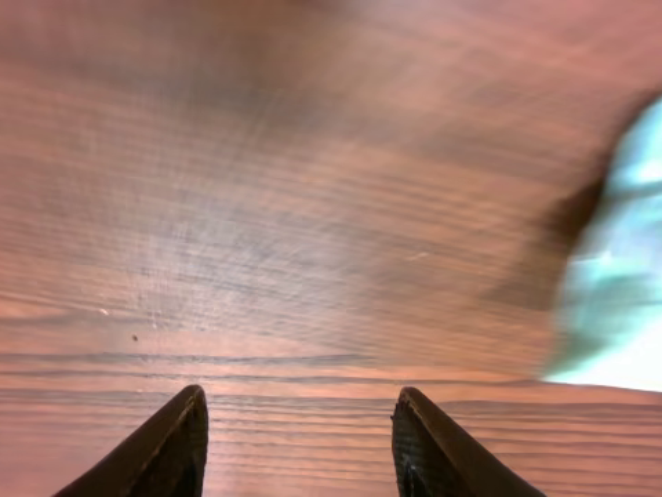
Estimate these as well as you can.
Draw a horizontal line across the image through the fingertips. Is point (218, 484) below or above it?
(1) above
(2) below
(2) below
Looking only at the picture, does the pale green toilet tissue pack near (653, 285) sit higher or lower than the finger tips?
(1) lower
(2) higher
(2) higher
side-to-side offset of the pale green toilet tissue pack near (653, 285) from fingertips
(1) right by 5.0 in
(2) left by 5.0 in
(1) right by 5.0 in
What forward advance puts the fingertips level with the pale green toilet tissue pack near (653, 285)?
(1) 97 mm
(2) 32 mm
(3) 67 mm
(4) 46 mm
(3) 67 mm
